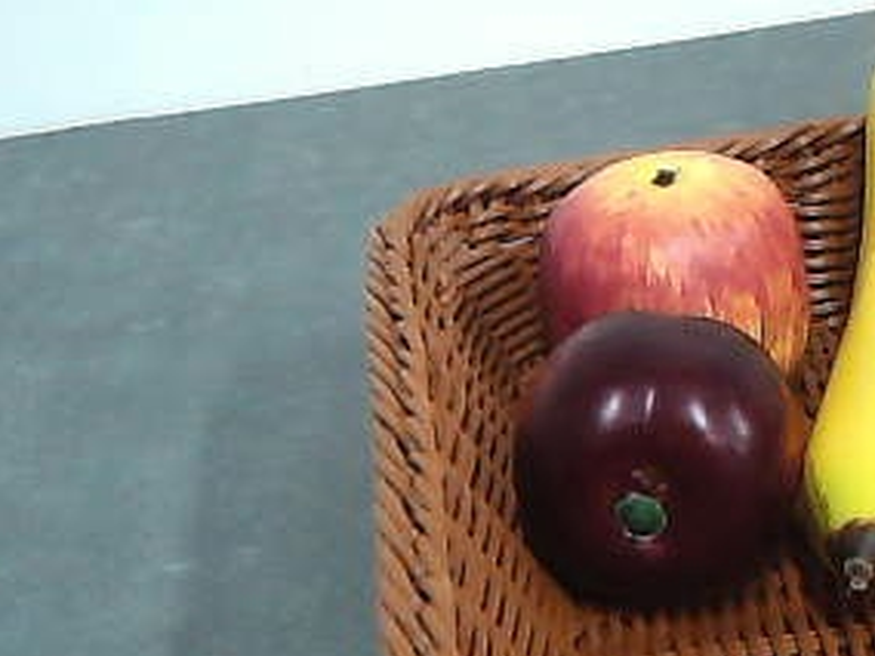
How wide must the gripper open to fit around the dark maroon round fruit at [660, 441]? Answer in a sentence. I'd put it at 61mm.
